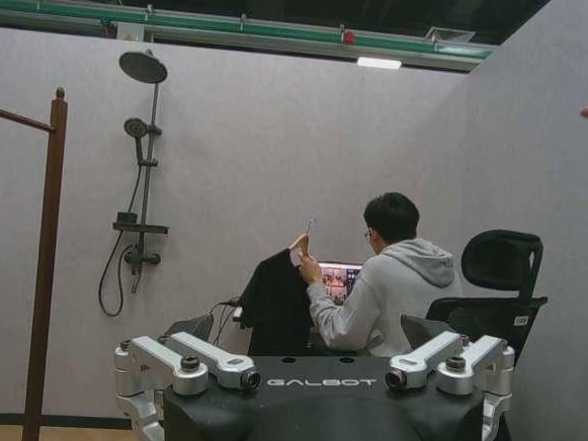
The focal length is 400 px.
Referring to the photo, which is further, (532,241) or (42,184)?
(42,184)

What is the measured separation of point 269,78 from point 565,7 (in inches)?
56.87

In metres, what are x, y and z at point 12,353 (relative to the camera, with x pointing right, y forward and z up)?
(-1.557, 2.143, -0.737)

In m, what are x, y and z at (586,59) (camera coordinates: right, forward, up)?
(1.117, 1.540, 0.617)

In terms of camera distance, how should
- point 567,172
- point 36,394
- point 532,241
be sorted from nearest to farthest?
point 532,241
point 36,394
point 567,172

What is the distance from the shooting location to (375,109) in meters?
2.40

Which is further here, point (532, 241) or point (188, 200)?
point (188, 200)

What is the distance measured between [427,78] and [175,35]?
2886 mm

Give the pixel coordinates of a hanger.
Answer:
(301, 243)

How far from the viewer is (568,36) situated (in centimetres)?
164.9

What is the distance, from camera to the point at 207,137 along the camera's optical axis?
231.4cm

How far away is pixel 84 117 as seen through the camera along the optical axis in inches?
89.51

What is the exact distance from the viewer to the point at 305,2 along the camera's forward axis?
4.92 m

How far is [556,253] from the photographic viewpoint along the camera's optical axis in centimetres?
159.1

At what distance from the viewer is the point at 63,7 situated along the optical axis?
407.7cm

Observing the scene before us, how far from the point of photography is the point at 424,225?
2350 mm

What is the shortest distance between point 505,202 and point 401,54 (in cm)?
280.2

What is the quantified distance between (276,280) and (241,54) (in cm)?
152.8
